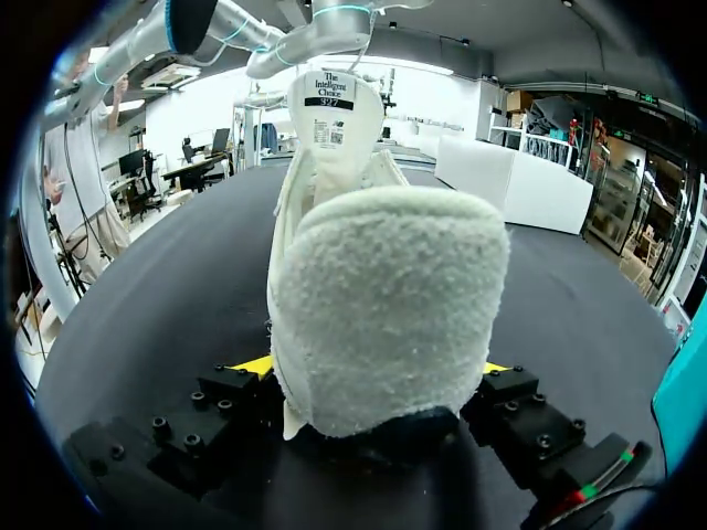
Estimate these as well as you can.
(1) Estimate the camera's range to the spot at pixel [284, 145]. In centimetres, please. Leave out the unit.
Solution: 344.1
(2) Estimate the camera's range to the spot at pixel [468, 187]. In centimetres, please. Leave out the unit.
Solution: 48.1
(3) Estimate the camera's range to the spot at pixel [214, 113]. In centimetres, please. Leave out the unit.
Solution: 295.9
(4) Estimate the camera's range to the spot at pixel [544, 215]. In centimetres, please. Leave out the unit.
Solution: 37.8
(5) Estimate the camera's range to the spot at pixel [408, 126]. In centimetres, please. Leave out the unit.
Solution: 338.1
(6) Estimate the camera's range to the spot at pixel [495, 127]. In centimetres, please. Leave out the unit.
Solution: 346.5
